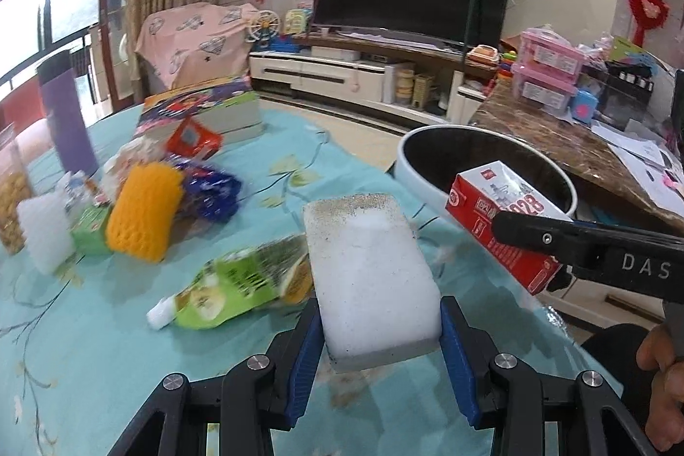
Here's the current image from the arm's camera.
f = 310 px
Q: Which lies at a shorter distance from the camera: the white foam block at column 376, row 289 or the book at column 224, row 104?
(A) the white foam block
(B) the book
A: (A) the white foam block
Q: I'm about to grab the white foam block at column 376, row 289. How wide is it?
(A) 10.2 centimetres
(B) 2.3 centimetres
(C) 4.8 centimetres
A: (C) 4.8 centimetres
